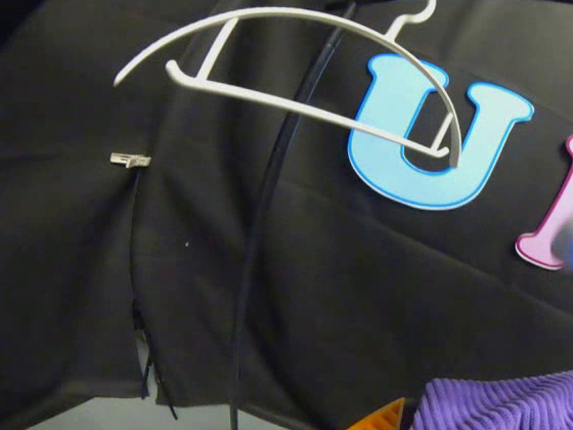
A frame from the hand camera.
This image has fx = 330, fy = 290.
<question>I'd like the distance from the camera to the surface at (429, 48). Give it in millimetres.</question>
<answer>approximately 533 mm</answer>
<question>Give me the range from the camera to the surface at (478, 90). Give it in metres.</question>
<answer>approximately 0.500 m</answer>
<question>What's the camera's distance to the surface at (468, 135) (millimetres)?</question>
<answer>approximately 520 mm</answer>
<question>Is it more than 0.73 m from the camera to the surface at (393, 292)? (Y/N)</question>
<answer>N</answer>
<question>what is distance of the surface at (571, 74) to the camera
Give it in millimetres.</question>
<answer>approximately 388 mm</answer>
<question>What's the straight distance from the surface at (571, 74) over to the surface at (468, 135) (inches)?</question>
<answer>approximately 10.4 in</answer>
